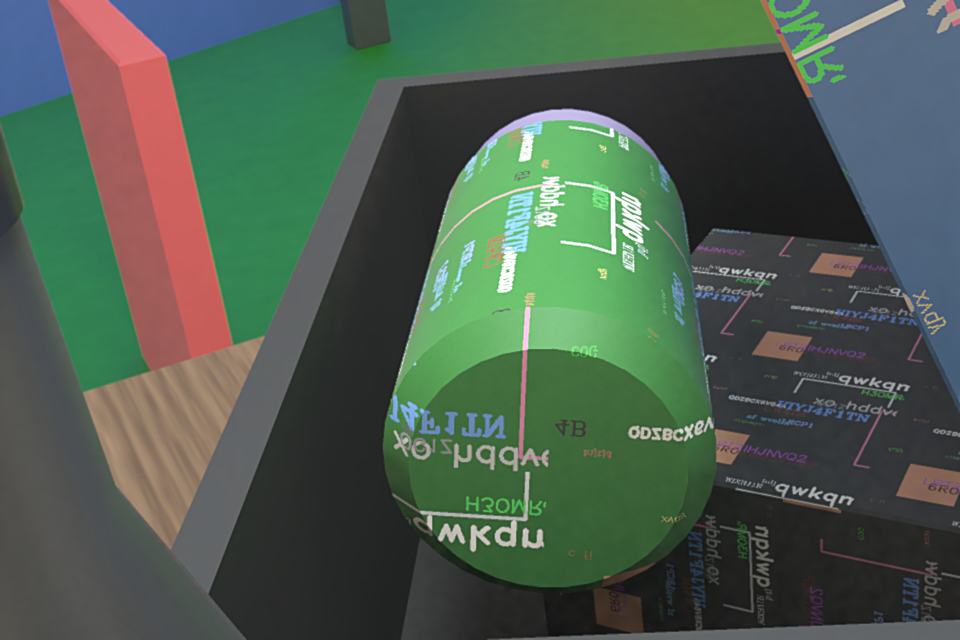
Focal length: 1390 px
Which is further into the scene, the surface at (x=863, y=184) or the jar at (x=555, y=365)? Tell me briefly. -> Probably the jar at (x=555, y=365).
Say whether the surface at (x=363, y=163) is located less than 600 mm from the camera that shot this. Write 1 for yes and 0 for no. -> 1
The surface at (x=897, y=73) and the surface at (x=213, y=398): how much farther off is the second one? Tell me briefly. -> 325 mm, approximately.
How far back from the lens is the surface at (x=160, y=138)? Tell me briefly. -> That's 1553 mm.
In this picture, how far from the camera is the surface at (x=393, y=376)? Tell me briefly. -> 414 mm.
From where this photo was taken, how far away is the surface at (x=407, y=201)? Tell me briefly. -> The depth is 459 mm.
